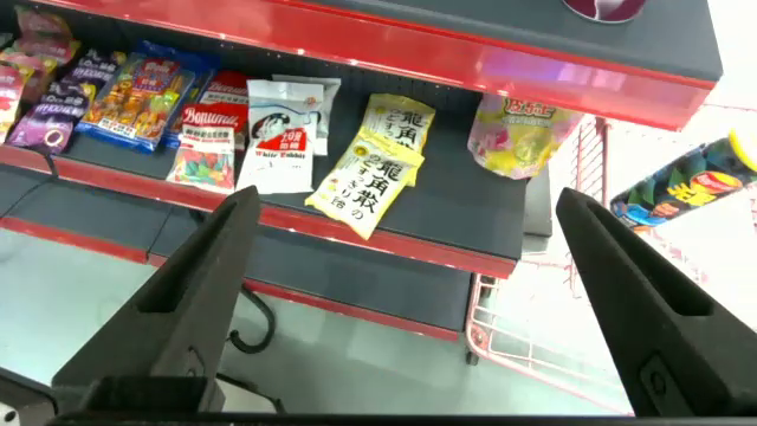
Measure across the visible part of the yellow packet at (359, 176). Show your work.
Actual span ~ 12.0 cm
Opposite edges: (339, 162), (391, 200)
Span in pixels = sqrt((391 - 339)**2 + (200 - 162)**2) = 64 px
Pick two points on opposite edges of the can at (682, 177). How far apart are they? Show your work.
Actual span ~ 6.7 cm
Opposite edges: (674, 160), (697, 208)
Span in pixels = sqrt((697 - 674)**2 + (208 - 160)**2) = 53 px
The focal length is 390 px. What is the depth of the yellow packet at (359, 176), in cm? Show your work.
Depth = focal length * actual span / span in pixels = 390 * 12.0 / 64 = 73.1 cm
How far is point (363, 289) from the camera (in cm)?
102.8
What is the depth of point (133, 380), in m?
0.06
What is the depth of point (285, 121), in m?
0.71
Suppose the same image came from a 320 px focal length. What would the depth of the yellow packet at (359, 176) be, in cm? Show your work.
Depth = focal length * actual span / span in pixels = 320 * 12.0 / 64 = 60.0 cm
